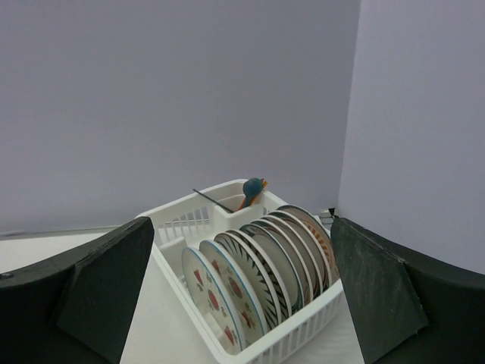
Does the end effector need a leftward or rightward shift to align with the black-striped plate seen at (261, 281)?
I'd say right.
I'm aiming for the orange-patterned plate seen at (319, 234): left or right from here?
The orange-patterned plate seen at (319, 234)? right.
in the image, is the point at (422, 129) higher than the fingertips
Yes.
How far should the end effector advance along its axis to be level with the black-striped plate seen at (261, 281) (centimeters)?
Something like 10.1 centimeters.
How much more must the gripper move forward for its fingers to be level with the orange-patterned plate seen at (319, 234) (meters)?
0.191 meters more.
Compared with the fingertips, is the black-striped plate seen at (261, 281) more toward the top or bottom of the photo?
The black-striped plate seen at (261, 281) is closer to the bottom edge than the fingertips.
